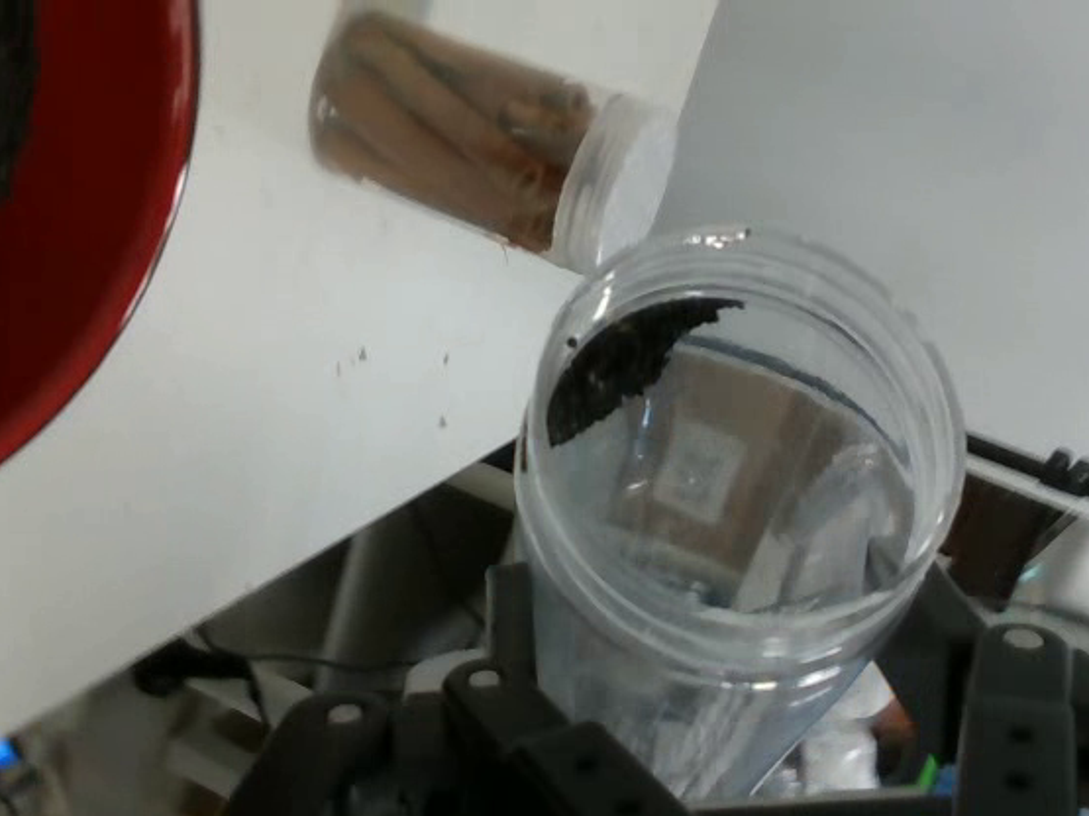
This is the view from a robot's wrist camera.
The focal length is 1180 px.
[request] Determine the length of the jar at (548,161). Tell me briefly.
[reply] Looks like 130 mm.
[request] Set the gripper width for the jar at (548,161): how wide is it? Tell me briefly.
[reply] Maybe 58 mm.
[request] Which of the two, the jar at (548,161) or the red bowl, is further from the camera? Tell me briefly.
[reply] The jar lies farther out.
